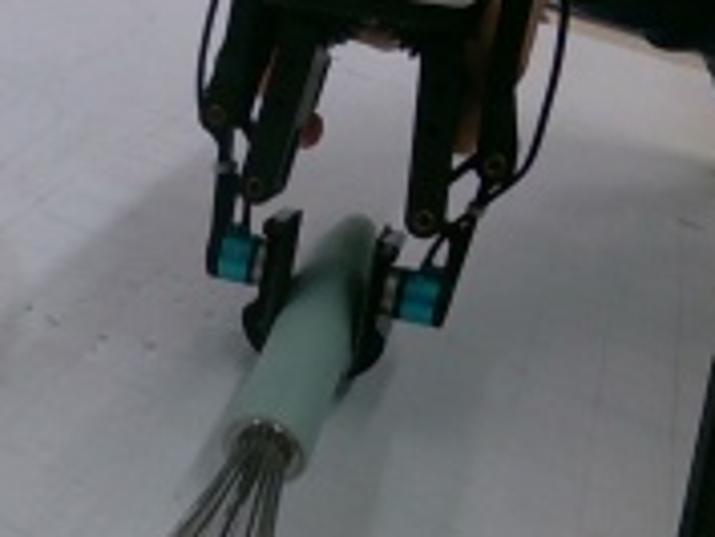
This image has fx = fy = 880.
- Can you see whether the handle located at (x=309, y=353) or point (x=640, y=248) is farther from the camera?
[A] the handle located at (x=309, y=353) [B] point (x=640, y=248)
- B
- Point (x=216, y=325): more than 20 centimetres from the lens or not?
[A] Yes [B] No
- A
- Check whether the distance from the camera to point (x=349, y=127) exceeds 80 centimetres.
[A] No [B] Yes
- A
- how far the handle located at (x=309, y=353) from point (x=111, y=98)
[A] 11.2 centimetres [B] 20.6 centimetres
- B
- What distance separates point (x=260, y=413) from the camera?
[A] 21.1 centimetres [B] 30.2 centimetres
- A
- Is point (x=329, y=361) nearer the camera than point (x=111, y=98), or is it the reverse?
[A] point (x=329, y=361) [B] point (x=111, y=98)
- A
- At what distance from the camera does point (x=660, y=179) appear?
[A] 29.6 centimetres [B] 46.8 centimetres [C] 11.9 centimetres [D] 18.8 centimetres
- B
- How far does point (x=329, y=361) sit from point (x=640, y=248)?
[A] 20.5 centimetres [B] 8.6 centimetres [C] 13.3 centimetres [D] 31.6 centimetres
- A
